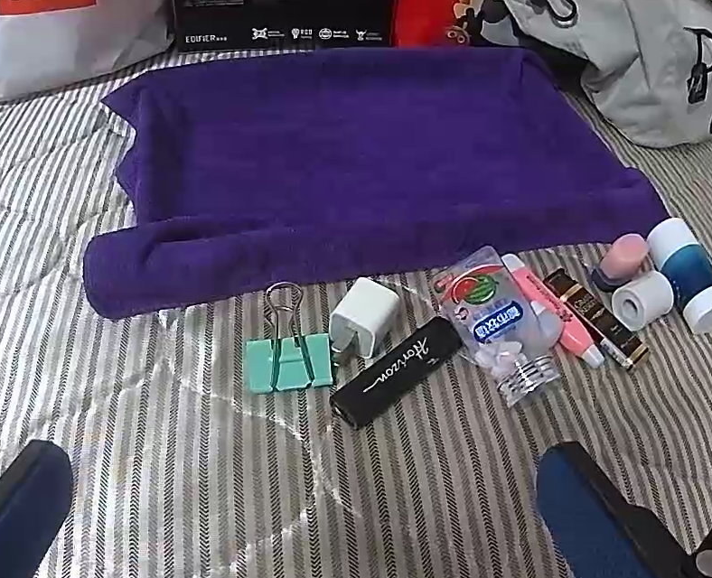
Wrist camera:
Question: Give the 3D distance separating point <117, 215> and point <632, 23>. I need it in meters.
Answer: About 0.440 meters.

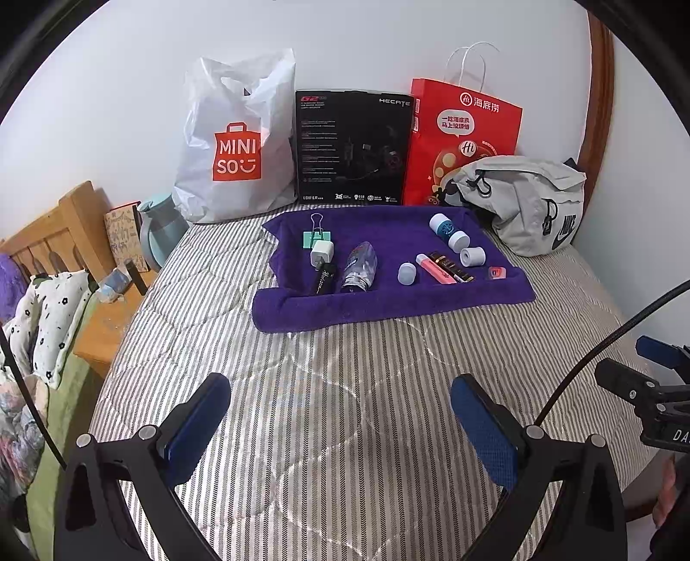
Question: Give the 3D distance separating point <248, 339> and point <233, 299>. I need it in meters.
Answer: About 0.073 meters.

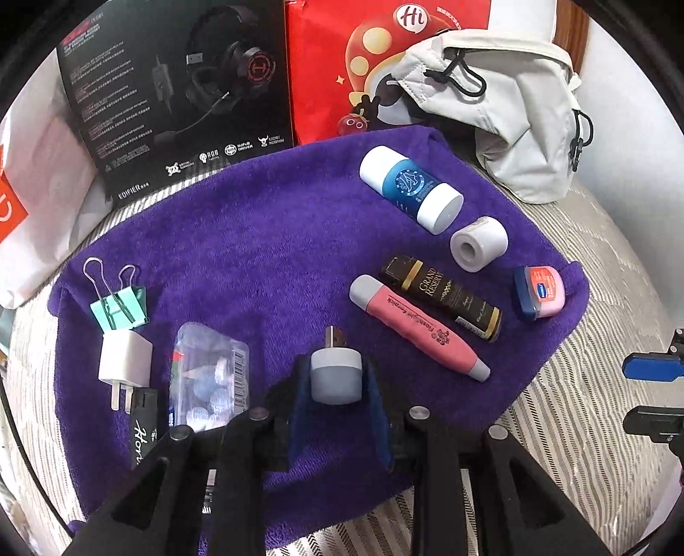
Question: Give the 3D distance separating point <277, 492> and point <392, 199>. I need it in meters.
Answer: About 0.192 meters.

